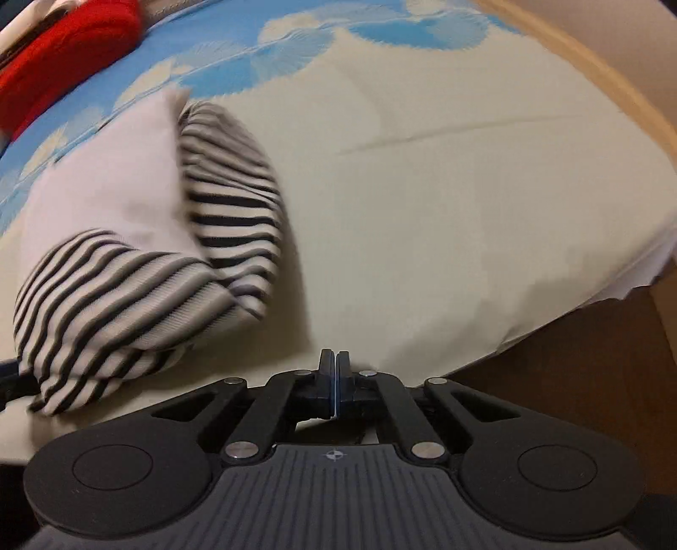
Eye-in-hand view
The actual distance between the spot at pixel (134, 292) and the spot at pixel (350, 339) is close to 13 centimeters.
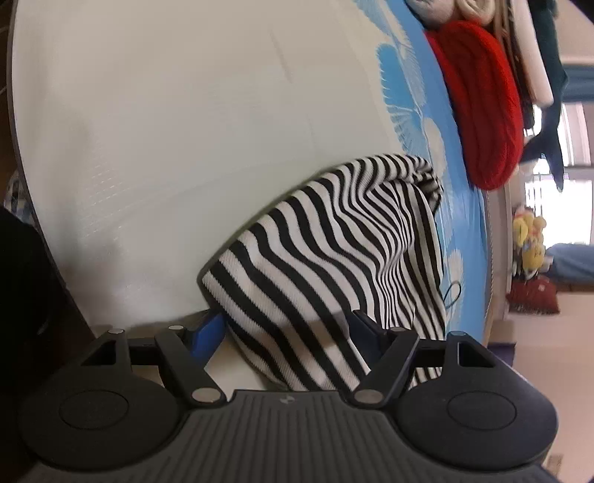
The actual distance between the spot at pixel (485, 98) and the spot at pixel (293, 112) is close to 78 centimeters.
